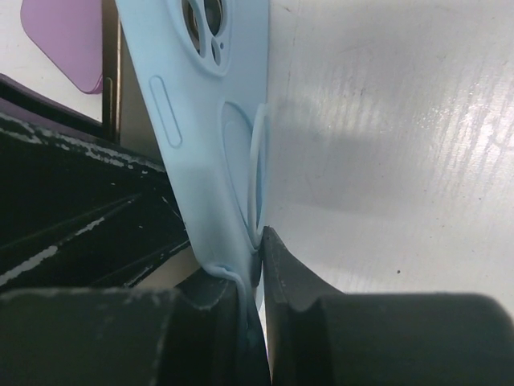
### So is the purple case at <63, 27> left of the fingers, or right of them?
Left.

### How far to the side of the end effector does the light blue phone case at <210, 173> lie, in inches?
Left: 0.4 in.

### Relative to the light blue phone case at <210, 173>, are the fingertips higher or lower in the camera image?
Lower.

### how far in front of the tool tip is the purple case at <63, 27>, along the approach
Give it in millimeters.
114 mm.

